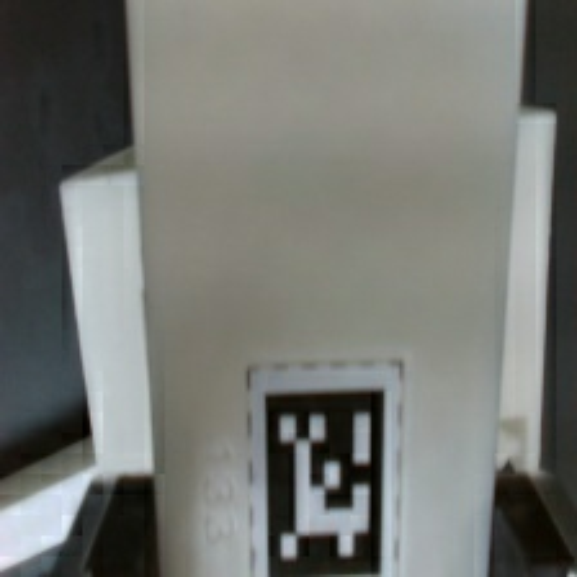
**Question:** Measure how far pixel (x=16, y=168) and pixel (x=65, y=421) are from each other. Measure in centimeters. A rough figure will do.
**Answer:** 9 cm

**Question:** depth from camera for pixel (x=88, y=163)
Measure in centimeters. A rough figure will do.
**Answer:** 23 cm

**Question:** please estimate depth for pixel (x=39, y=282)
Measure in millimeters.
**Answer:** 244 mm

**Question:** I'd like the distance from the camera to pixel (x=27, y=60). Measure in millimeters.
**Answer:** 225 mm

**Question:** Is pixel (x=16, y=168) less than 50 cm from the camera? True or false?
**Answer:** True

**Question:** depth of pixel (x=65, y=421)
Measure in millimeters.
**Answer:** 257 mm

